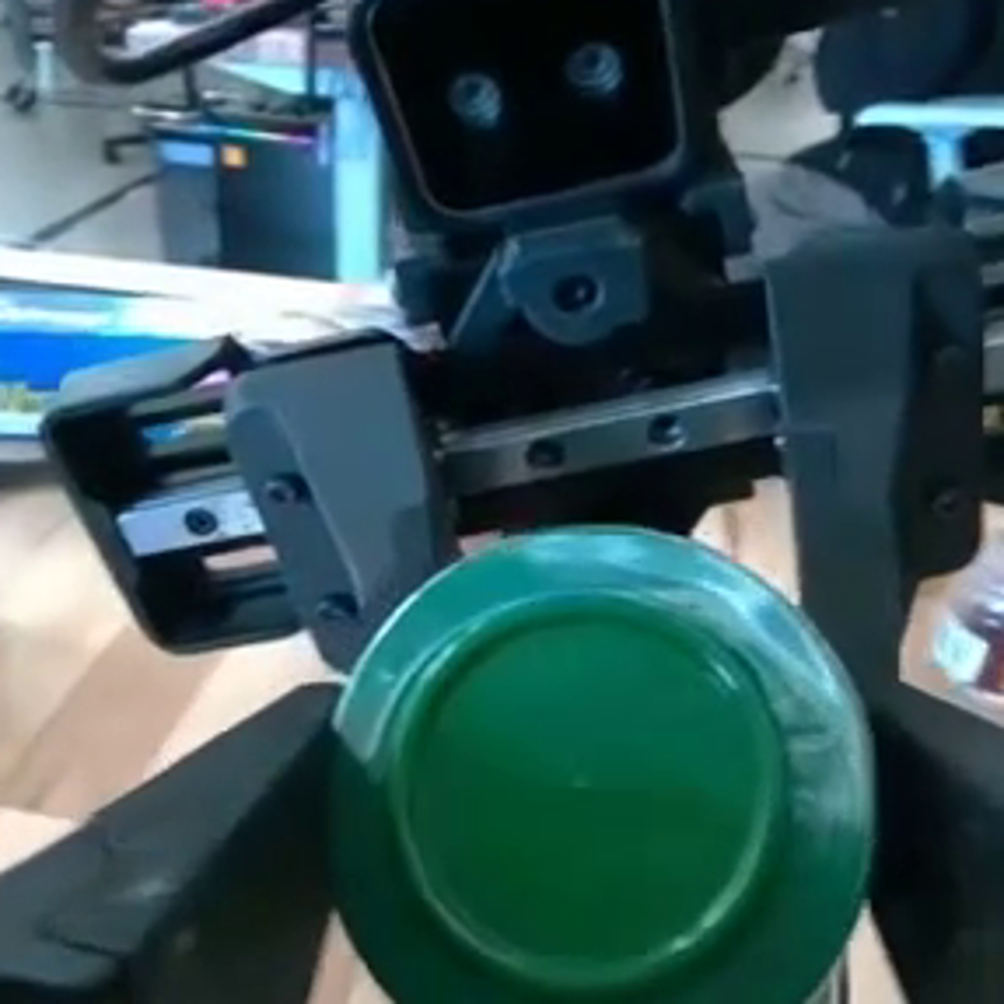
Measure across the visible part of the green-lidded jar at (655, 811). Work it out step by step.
True size ≈ 4.2 cm
Opposite edges: (334, 811), (872, 811)
Size in pixels = 872 - 334 = 538 px
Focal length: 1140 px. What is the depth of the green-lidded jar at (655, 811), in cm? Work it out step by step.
Distance = focal length · true size / size in pixels = 1140 · 4.2 / 538 = 8.9 cm
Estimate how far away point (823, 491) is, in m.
0.142
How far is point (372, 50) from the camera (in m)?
0.162
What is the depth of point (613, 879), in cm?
8.5
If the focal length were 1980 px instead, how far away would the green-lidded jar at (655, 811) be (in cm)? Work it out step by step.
Distance = focal length · true size / size in pixels = 1980 · 4.2 / 538 = 15.5 cm
